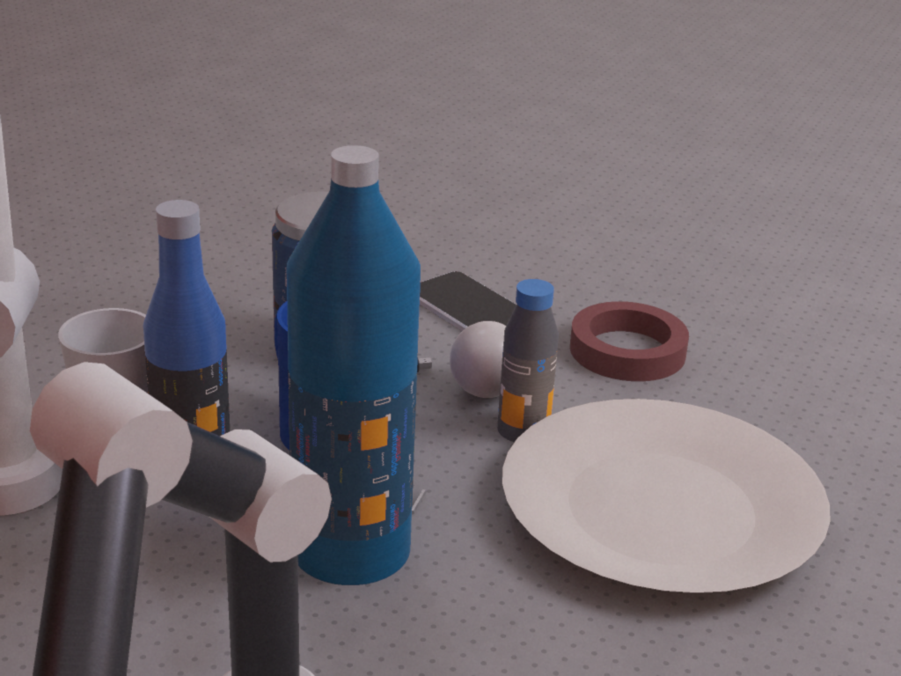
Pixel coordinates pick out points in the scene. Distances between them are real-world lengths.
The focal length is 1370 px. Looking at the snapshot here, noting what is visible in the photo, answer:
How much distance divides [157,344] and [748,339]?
1.946 ft

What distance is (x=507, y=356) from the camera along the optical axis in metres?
1.117

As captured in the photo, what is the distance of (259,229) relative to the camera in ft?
4.867

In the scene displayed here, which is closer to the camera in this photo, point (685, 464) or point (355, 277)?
point (355, 277)

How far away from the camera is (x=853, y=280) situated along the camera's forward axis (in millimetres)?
1439

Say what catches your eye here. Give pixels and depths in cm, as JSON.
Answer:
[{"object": "bottle", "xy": [355, 373], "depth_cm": 89.2}]

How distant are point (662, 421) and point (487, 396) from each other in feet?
0.496

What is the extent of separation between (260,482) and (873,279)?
2.982ft

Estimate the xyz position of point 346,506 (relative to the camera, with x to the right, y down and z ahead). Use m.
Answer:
(-0.072, 0.116, 0.945)

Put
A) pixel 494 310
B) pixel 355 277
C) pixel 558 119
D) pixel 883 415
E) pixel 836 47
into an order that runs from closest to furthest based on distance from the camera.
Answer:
pixel 355 277
pixel 883 415
pixel 494 310
pixel 558 119
pixel 836 47

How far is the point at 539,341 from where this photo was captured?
1100 millimetres

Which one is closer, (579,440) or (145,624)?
(145,624)

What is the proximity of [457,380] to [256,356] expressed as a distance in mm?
194

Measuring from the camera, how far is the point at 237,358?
124.6cm

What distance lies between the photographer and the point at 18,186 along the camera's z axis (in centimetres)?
155.4

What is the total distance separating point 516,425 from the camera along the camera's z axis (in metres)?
1.139

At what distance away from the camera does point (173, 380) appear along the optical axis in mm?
1008

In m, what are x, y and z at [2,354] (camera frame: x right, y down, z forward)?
(-0.315, 0.011, 0.965)
